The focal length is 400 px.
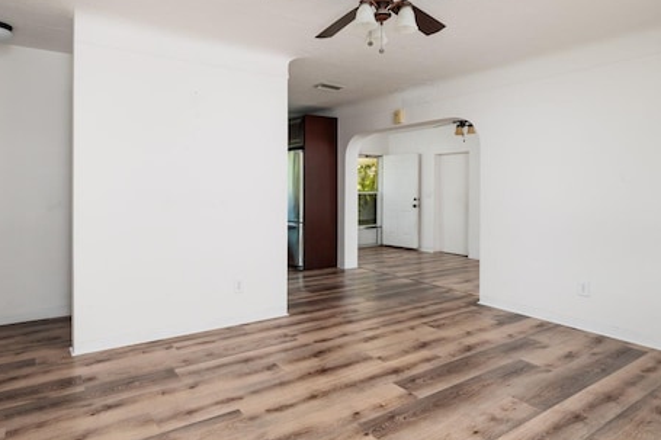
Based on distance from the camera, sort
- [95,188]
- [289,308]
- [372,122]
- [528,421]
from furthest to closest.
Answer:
[372,122], [289,308], [95,188], [528,421]

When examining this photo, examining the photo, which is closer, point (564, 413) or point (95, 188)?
point (564, 413)

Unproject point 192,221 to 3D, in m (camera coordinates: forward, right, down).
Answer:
(3.59, -1.27, 0.01)

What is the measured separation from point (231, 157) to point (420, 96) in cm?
280

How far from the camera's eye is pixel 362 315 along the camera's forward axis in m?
4.27

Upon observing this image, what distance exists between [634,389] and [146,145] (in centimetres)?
398

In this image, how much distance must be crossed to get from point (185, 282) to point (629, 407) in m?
3.28

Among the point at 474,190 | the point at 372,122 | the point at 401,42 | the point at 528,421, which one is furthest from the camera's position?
the point at 474,190

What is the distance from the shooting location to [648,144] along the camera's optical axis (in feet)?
11.9

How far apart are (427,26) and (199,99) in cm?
207

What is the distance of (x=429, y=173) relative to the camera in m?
8.71

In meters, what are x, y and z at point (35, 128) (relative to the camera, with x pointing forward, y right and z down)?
(3.70, -2.94, -0.91)

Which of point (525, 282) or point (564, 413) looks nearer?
point (564, 413)

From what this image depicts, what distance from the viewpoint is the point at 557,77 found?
412cm

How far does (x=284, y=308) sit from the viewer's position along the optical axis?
13.9 ft

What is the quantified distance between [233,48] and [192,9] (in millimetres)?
827

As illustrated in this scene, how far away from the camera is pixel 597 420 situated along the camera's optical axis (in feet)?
8.27

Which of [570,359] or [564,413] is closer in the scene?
[564,413]

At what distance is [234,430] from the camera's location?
222cm

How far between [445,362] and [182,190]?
258 cm

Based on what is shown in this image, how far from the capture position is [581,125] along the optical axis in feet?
13.2

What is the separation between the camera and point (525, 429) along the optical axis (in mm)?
2386

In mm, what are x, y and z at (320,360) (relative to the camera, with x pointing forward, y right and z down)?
(3143, -94, 1064)
